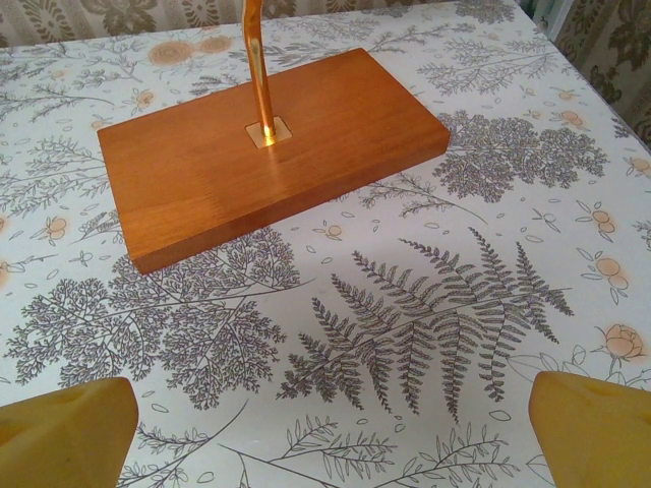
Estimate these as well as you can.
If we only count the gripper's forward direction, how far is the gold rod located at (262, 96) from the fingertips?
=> 18.6 cm
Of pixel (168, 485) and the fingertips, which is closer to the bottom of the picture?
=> pixel (168, 485)
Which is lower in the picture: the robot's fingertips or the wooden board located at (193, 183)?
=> the robot's fingertips
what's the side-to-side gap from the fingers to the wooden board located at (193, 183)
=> 8.2 cm to the left
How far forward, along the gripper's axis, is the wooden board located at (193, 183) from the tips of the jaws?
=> 16.6 cm
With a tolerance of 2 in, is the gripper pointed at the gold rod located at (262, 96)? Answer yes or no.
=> no
